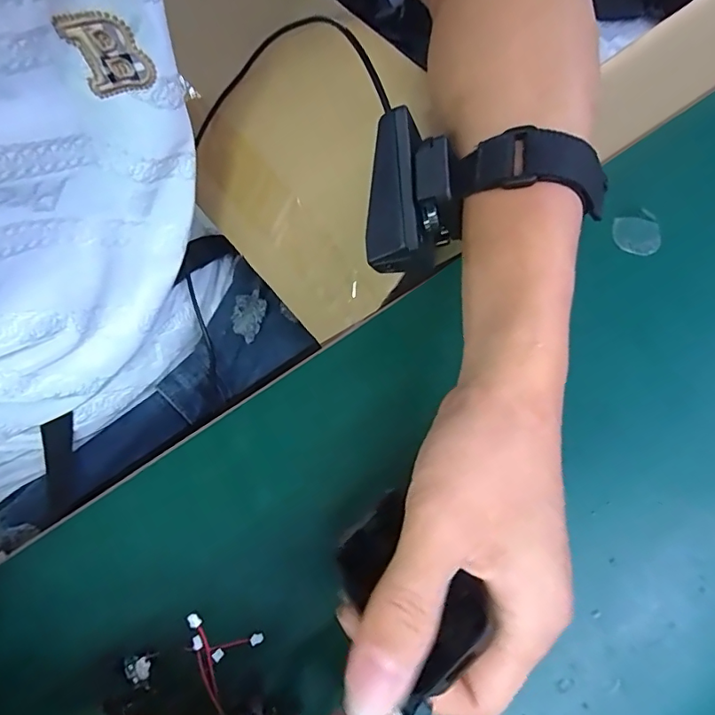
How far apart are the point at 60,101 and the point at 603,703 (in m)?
0.39

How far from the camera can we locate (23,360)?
12.85 inches

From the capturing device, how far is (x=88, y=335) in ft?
1.13

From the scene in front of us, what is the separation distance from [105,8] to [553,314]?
236 millimetres

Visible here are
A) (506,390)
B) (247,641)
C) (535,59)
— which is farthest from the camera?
(247,641)

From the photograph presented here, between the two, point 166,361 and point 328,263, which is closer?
point 328,263

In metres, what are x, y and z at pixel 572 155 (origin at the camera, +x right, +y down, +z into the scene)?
(0.088, -0.083, 0.205)

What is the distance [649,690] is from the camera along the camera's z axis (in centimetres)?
22.7

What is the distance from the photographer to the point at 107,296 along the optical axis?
35.1 centimetres

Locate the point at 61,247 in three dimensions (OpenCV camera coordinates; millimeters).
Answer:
(-186, -69, 315)

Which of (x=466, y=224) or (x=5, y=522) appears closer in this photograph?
(x=466, y=224)

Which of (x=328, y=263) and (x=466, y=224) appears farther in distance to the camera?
(x=328, y=263)

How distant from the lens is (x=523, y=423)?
0.572 feet

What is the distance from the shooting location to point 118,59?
9.72 inches

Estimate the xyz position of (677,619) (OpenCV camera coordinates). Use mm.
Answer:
(152, 125, 239)

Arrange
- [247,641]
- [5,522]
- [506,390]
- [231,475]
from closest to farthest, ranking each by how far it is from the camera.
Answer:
[506,390]
[247,641]
[231,475]
[5,522]

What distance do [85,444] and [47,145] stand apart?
205 millimetres

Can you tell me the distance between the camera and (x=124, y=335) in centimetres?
36.2

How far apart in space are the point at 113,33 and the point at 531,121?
19.6cm

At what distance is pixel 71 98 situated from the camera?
0.26 metres

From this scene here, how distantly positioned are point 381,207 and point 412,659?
0.18 metres

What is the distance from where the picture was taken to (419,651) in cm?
14.6

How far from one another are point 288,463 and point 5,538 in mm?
262
